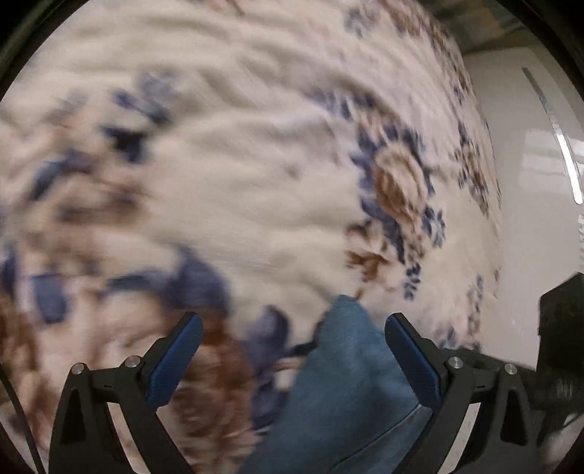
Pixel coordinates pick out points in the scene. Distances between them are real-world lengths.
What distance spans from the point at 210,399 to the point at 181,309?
2.70 inches

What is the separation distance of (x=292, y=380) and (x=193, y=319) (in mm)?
101

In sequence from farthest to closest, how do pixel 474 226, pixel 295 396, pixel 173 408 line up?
pixel 474 226
pixel 295 396
pixel 173 408

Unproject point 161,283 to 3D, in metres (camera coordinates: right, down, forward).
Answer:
(-0.075, 0.026, 0.114)

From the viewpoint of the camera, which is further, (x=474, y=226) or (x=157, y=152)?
(x=474, y=226)

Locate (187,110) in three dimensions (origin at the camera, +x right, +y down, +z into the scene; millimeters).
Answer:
(-71, -87, 125)

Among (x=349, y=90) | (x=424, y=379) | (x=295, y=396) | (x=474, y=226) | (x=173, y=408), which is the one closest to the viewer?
(x=424, y=379)

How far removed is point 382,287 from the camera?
183mm

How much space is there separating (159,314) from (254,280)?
64 mm

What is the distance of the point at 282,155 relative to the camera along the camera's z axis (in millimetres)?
152

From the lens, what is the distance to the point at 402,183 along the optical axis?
0.207 metres

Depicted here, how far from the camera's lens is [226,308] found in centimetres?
13.0

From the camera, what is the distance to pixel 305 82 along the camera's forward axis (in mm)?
168

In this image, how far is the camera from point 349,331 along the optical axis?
0.519 feet

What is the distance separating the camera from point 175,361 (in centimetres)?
7.4

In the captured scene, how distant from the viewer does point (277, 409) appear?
0.141 metres

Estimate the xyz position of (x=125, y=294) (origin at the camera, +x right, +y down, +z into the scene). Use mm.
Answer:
(-97, 32, 104)

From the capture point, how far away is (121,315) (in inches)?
3.99

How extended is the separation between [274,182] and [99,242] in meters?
0.120

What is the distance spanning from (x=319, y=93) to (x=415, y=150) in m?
0.134

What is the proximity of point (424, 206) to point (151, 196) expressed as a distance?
25.6 cm

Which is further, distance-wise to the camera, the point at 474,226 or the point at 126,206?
the point at 474,226

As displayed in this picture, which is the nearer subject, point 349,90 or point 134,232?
point 134,232
